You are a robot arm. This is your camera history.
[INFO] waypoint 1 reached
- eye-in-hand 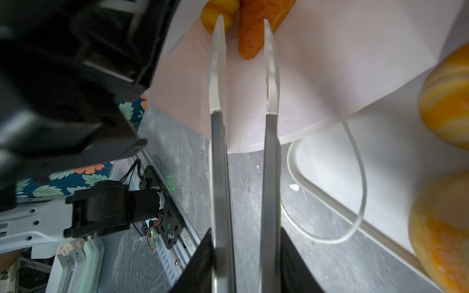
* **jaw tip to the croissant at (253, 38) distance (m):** 0.204
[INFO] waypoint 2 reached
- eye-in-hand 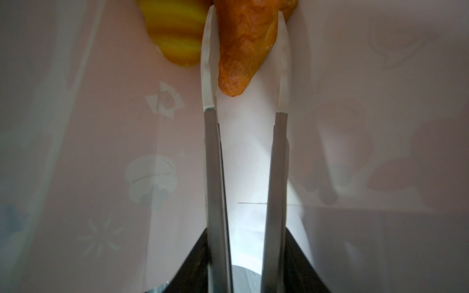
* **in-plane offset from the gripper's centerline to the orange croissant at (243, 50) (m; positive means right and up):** (+0.001, +0.089)
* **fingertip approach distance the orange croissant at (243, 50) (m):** 0.087
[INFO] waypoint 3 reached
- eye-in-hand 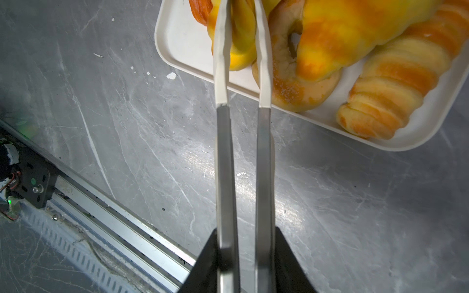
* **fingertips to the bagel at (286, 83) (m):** 0.116
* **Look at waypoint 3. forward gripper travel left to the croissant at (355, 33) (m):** 0.056
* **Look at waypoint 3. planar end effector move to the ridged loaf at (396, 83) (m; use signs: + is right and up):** (+0.120, +0.068)
